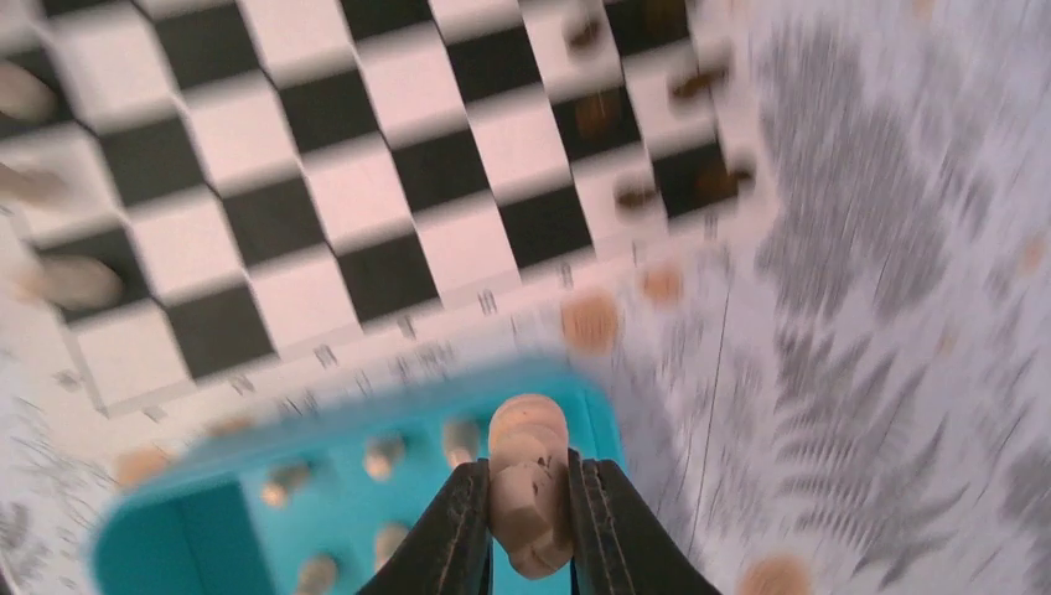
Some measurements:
Looking at the dark corner square at column 384, row 269, how wide is it? Report lengths in centimeters. roughly 3.6cm
Is the breadth of the pawn at column 74, row 282 smaller than 0.83cm? no
